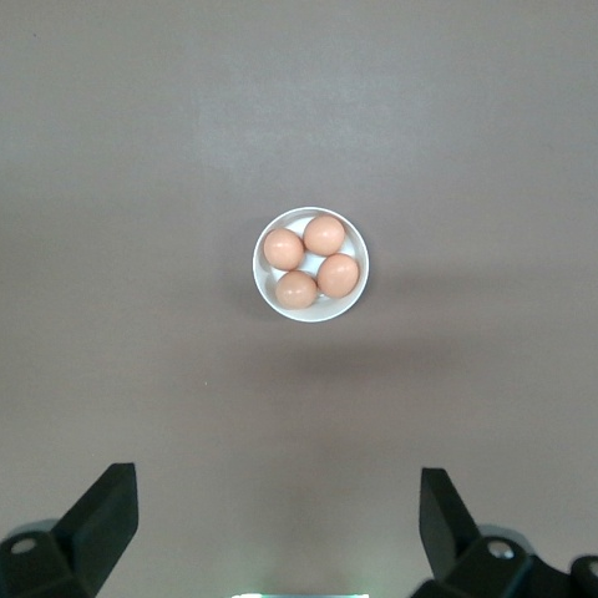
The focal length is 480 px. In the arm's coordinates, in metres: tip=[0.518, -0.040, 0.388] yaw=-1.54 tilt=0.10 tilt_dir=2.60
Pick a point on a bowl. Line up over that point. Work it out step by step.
Bowl: pixel (327, 308)
Where the gripper would land: (319, 290)
Offset right in the picture: about 0.007 m
Offset up in the picture: about -0.019 m
Picture right, in the arm's axes = (cos(yaw), sin(yaw)) = (cos(-1.54), sin(-1.54)) = (0.031, -1.000)
Picture up, in the arm's axes = (-sin(yaw), cos(yaw)) = (1.000, 0.031)
Move = offset right * picture right + offset up * picture up = 0.007 * (0.031, -1.000) + (-0.019) * (1.000, 0.031) = (-0.019, -0.008) m
Target = tip + move = (0.518, -0.040) + (-0.019, -0.008) = (0.499, -0.048) m
Length of the move = sqrt((-0.019)^2 + (-0.008)^2) = 0.021 m
Lined up before the move (within 0.02 m)? 0.021 >= 0.02, so no
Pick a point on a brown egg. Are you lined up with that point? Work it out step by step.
Brown egg: pixel (338, 274)
Where the gripper would land: (319, 290)
Offset right in the picture: about 0.020 m
Offset up in the picture: about 0.018 m
Picture right, in the arm's axes = (cos(yaw), sin(yaw)) = (cos(-1.54), sin(-1.54)) = (0.031, -1.000)
Picture up, in the arm's axes = (-sin(yaw), cos(yaw)) = (1.000, 0.031)
Move = offset right * picture right + offset up * picture up = 0.020 * (0.031, -1.000) + 0.018 * (1.000, 0.031) = (0.019, -0.019) m
Target = tip + move = (0.518, -0.040) + (0.019, -0.019) = (0.537, -0.059) m
Length of the move = sqrt(0.019^2 + (-0.019)^2) = 0.027 m
Lined up (within 0.02 m)? 0.027 >= 0.02, so no
